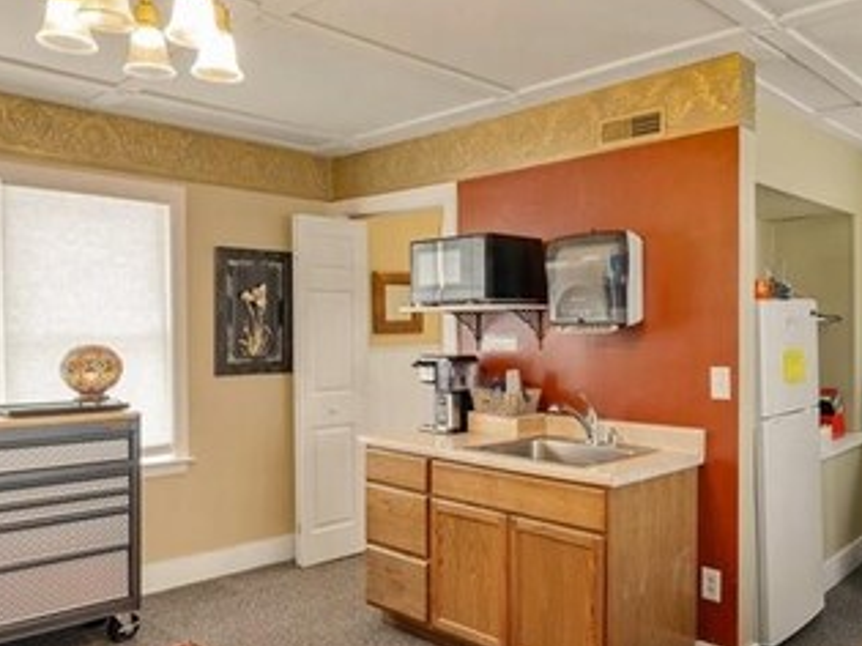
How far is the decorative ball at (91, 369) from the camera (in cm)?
390.8
